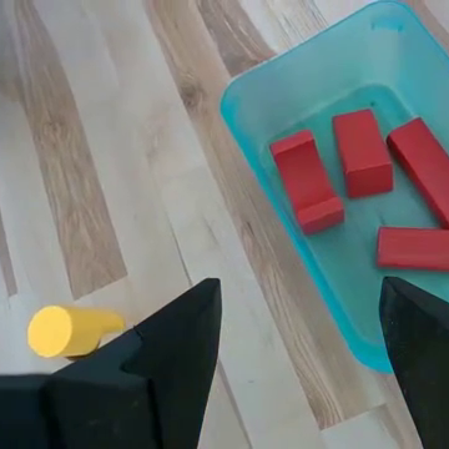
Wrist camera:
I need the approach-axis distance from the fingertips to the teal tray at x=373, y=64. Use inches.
The teal tray at x=373, y=64 is 8 inches ahead.

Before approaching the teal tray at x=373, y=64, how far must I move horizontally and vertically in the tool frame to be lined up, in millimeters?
It's 65 millimeters right and 63 millimeters up.

